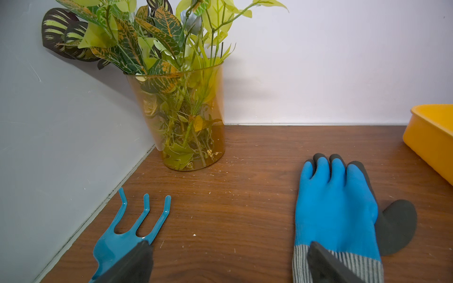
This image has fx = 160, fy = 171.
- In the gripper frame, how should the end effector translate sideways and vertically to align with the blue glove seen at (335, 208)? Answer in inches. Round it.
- 6 inches to the right, 3 inches down
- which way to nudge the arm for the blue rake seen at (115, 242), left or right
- left
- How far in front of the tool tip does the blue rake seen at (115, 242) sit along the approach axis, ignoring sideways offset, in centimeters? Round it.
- 7 centimeters
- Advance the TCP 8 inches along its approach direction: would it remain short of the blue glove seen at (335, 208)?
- no
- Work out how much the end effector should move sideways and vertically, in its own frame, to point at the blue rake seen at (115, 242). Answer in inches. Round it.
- 6 inches to the left, 4 inches down
